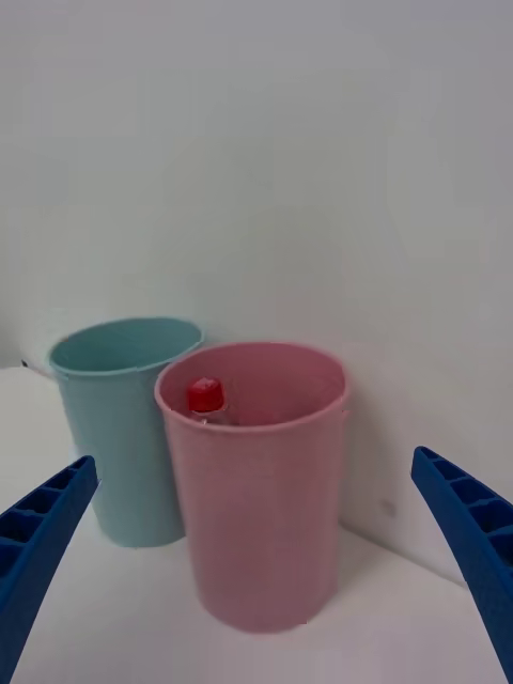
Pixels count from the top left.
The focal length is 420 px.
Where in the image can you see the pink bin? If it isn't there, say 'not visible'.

x=262, y=502

